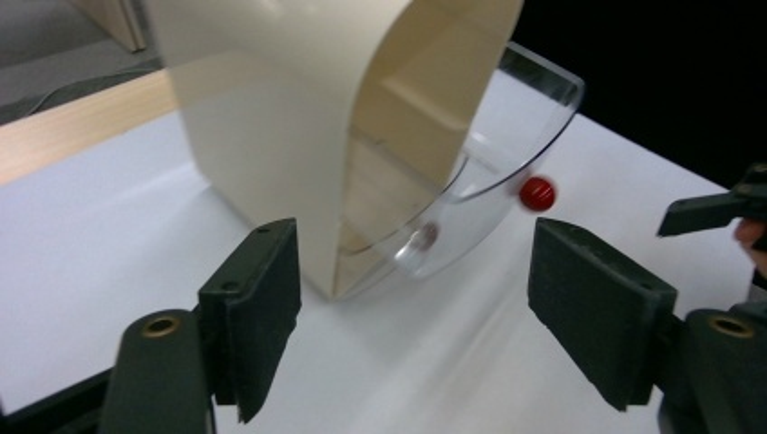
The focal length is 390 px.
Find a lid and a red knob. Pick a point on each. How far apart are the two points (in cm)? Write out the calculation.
Lid: pixel (505, 163), depth ≈ 24.3 cm
Red knob: pixel (538, 192), depth ≈ 18.0 cm
Offset in the image plane ≈ 2.2 cm
Depth offset = 24.3 − 18.0 = 6.3 cm
Total distance = √(offset in the image plane² + depth offset²) = √(2.2² + 6.3²) = 6.7 cm
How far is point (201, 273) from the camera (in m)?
0.286
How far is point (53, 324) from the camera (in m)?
0.252
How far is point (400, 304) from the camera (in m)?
0.294
